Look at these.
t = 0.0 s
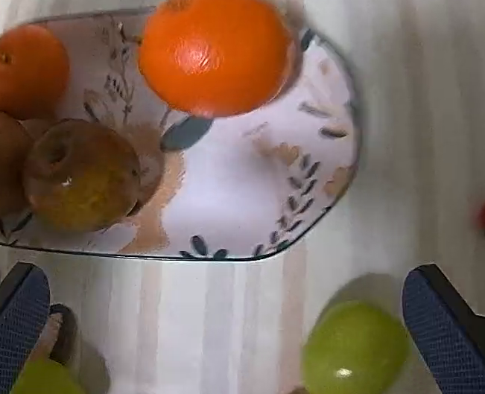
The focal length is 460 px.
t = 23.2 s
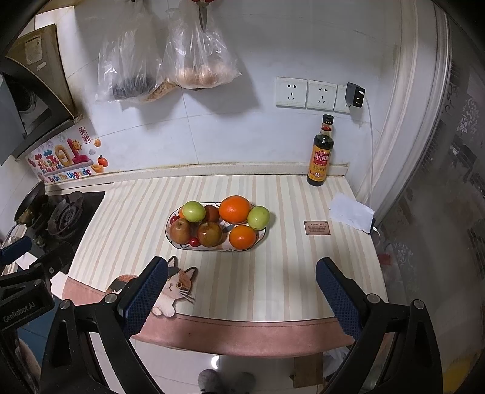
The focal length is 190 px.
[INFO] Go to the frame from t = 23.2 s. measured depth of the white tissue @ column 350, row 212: 502 mm
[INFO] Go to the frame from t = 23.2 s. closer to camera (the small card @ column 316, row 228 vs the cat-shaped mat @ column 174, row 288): the cat-shaped mat
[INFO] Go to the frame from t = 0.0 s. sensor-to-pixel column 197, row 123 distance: 282 mm
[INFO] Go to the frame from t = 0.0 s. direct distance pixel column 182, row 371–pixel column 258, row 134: 150 mm
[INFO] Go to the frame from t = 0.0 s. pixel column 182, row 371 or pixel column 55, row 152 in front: pixel column 55, row 152
